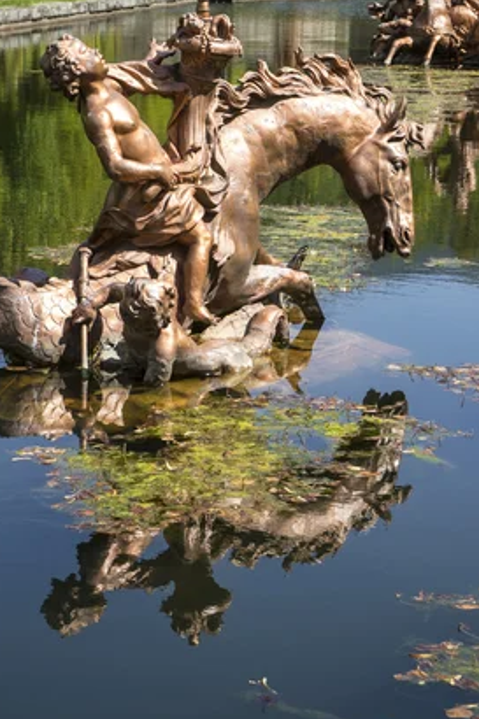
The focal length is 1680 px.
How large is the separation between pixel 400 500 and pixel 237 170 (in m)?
2.70

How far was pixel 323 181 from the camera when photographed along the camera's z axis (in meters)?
17.9

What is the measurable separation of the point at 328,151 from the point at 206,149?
0.84 meters

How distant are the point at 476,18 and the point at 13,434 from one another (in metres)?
23.4

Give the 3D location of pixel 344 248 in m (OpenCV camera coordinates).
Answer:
(0.90, -0.95, 14.31)

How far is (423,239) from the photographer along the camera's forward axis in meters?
15.1

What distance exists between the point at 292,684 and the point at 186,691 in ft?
1.35

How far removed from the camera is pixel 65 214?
50.3 ft

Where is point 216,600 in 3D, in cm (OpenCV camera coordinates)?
(-10, 104, 725)

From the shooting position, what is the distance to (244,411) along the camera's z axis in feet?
31.1

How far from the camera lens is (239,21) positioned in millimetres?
39801

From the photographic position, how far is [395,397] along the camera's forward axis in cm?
998

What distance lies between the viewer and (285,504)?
817 centimetres

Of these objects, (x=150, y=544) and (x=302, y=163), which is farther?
(x=302, y=163)

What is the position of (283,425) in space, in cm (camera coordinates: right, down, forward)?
(24, 36, 929)

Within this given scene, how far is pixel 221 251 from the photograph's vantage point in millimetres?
10184

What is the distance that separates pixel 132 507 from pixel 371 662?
179 cm

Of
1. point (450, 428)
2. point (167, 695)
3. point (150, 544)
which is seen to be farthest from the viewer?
point (450, 428)

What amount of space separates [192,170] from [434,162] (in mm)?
9892

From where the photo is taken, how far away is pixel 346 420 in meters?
9.50

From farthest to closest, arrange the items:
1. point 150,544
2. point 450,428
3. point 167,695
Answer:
point 450,428, point 150,544, point 167,695

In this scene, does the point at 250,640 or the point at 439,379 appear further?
the point at 439,379

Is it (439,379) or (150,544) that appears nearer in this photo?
(150,544)
